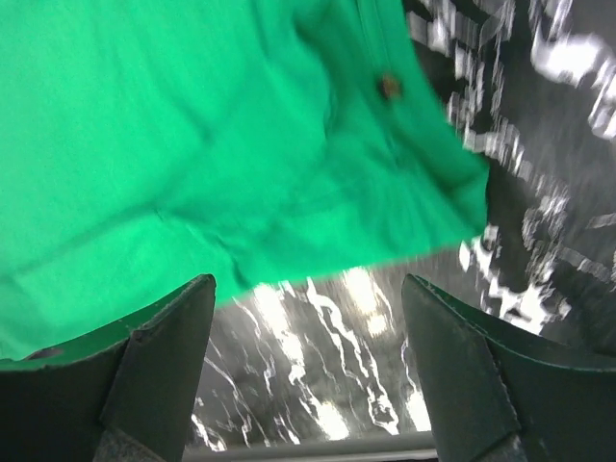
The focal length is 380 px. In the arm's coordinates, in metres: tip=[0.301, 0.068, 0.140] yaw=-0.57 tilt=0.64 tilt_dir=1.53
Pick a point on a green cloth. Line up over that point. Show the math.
Green cloth: at (187, 139)
Where the gripper would land: (372, 208)
Gap right in the image ~ -0.147 m
Gap up in the image ~ 0.045 m
Image right, in the arm's axes = (cos(yaw), sin(yaw)) = (cos(-0.57), sin(-0.57)) = (0.842, -0.540)
Image up, in the arm's axes = (-sin(yaw), cos(yaw)) = (0.540, 0.842)
Move = gap right * image right + gap up * image up = -0.147 * (0.842, -0.540) + 0.045 * (0.540, 0.842) = (-0.099, 0.117) m
New position = tip + move = (0.301, 0.068) + (-0.099, 0.117) = (0.202, 0.185) m
Distance to move = sqrt((-0.099)**2 + 0.117**2) = 0.153 m
Lined up before moving (within 0.02 m)? 0.153 >= 0.02, so no
